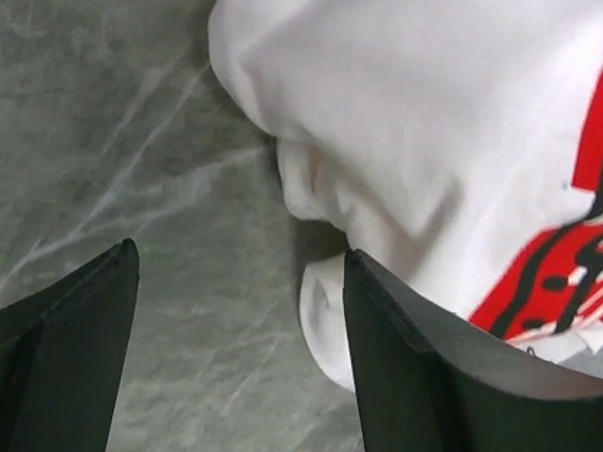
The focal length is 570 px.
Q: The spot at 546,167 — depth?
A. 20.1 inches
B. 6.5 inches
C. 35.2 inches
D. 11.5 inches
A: B
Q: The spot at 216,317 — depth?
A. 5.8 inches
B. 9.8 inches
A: B
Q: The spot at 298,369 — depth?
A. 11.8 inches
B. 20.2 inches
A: A
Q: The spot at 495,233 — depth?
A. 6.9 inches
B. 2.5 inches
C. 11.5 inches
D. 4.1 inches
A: A
